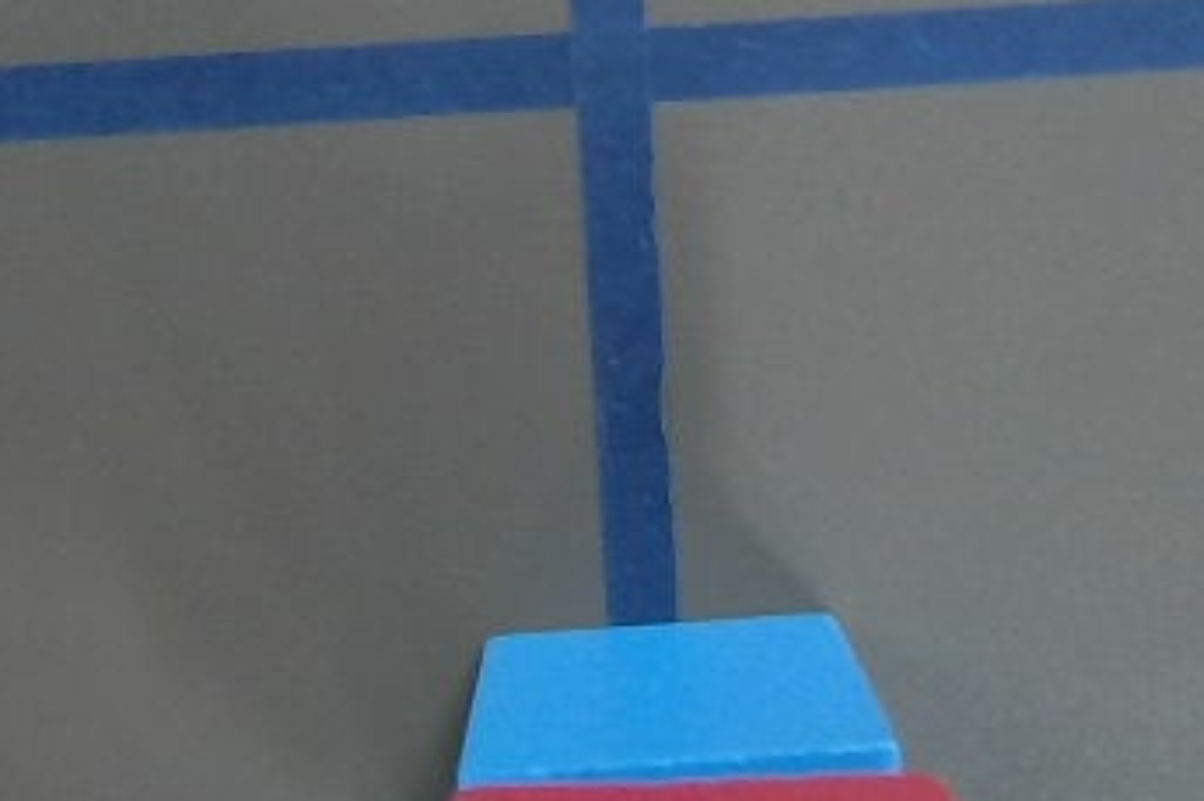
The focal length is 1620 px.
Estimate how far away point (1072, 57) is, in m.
0.220
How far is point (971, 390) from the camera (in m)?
0.224
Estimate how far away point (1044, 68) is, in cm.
22.0
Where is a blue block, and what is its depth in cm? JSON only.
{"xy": [757, 722], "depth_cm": 18.7}
